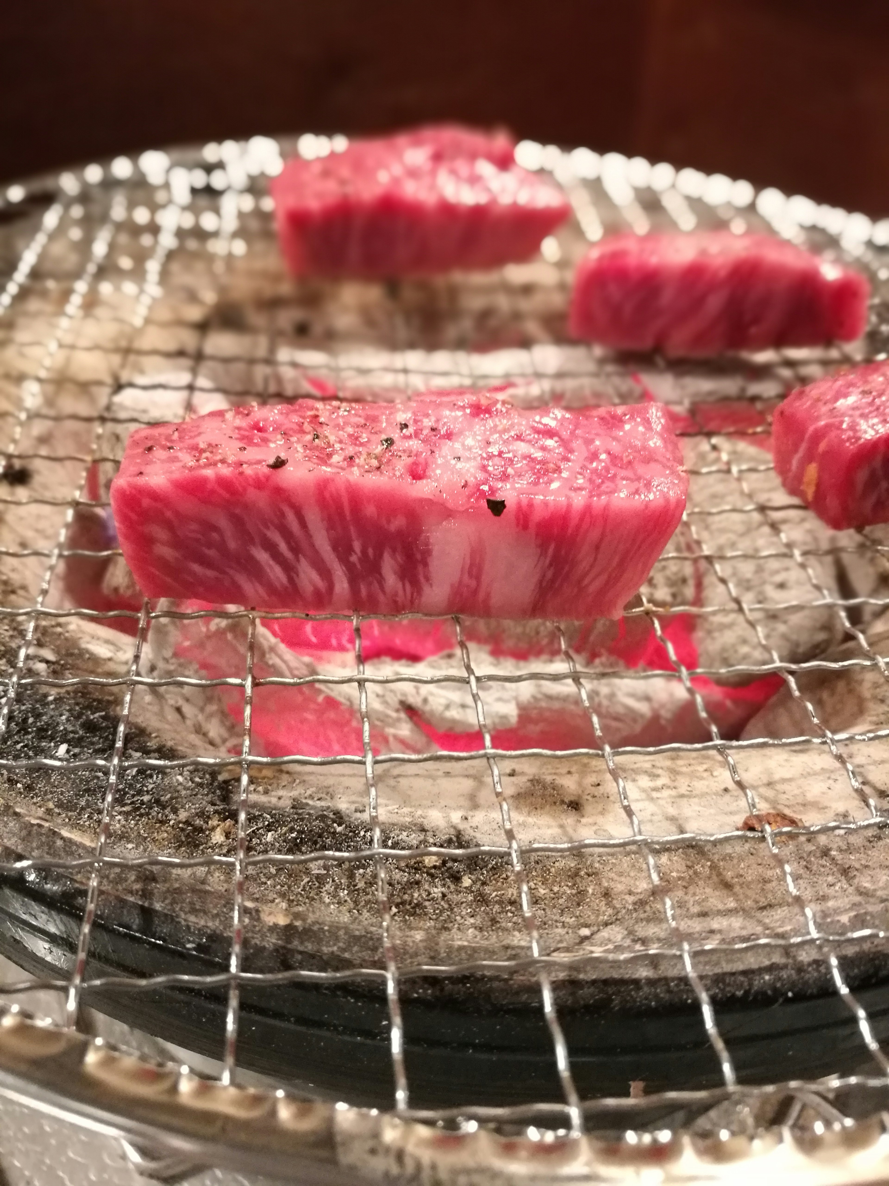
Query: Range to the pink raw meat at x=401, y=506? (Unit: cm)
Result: 16.7
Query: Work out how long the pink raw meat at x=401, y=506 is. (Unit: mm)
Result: 72
